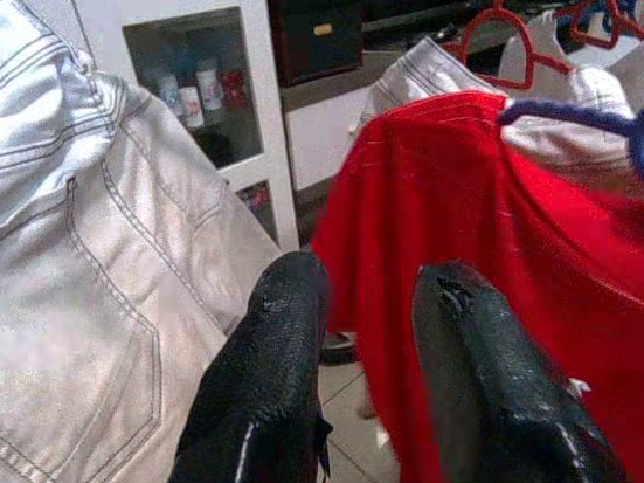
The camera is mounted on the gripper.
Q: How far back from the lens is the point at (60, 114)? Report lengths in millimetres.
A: Roughly 309 mm
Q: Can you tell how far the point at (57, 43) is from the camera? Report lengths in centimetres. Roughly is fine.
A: Roughly 31 cm
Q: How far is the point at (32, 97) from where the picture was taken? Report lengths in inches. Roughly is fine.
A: Roughly 12 in
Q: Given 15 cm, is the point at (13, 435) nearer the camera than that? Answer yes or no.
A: No
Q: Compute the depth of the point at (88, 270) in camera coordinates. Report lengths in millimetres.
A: Roughly 342 mm
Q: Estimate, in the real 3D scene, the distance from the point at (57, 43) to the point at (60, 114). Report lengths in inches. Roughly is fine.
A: Roughly 2 in
